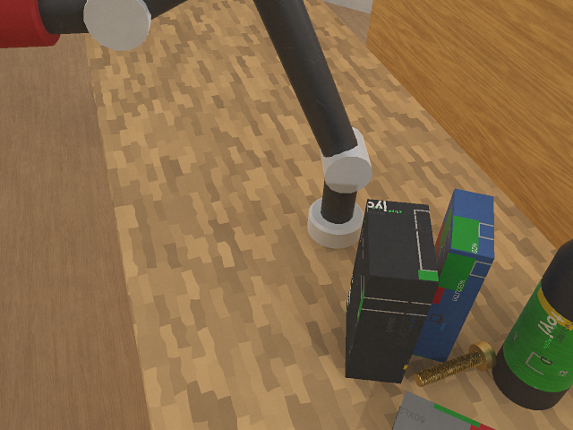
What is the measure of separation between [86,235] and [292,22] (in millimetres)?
1695

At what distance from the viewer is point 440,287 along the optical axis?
0.527m

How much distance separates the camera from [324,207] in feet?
2.317

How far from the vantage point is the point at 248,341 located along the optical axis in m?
0.617

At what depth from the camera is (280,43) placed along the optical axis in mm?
534

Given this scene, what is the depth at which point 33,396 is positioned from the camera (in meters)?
1.547

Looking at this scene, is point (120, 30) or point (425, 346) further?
point (425, 346)

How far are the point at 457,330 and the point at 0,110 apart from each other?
8.571 feet

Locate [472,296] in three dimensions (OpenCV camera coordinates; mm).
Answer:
(182, 80, 524)

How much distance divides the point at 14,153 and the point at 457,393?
227.9 cm

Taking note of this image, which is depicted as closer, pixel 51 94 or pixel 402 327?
pixel 402 327

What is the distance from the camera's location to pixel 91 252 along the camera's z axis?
6.403ft

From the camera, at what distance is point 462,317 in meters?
0.548

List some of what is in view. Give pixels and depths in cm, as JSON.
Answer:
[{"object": "bolt", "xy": [460, 364], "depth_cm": 58.4}, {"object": "box", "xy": [457, 270], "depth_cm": 50.6}]

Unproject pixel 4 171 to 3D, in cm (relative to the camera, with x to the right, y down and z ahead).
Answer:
(-118.4, -18.3, 225.2)

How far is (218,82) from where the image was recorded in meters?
1.026

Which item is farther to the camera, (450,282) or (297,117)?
(297,117)

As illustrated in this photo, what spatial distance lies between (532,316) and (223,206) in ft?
1.428
